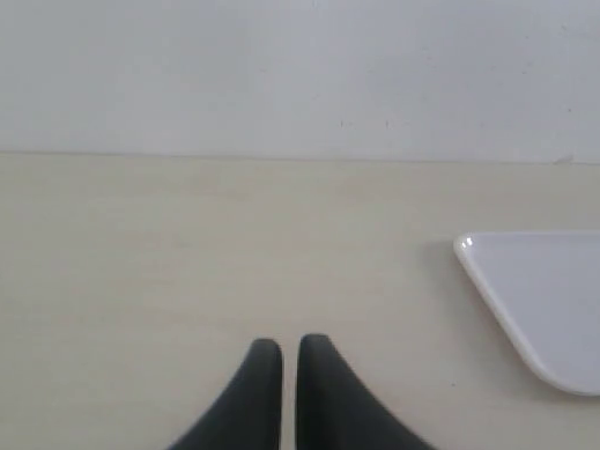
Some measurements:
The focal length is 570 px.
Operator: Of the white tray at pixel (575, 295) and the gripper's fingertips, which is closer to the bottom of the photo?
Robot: The gripper's fingertips are closer to the bottom edge than the white tray at pixel (575, 295).
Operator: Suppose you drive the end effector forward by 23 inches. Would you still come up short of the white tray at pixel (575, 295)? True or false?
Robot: False
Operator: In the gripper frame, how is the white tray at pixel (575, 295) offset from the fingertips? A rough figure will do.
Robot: Move the gripper 9 inches right, 5 inches down and 12 inches forward.
